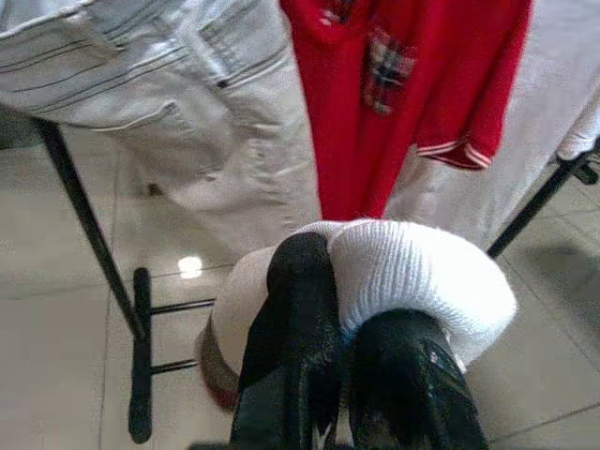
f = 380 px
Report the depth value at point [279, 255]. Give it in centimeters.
8 cm.
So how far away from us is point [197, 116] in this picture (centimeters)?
32 cm.
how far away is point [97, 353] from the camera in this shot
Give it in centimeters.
77 cm.
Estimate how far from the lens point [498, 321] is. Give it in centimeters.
7 cm.
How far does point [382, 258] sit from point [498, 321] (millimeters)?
25 mm.
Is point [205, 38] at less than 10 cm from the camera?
No.
